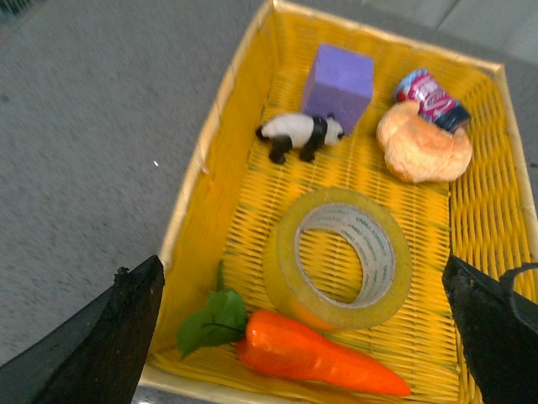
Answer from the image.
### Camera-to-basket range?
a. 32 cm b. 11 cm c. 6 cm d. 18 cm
a. 32 cm

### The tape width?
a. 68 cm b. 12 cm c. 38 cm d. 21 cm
b. 12 cm

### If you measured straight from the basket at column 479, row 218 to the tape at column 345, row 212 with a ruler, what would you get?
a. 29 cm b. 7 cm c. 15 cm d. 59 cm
c. 15 cm

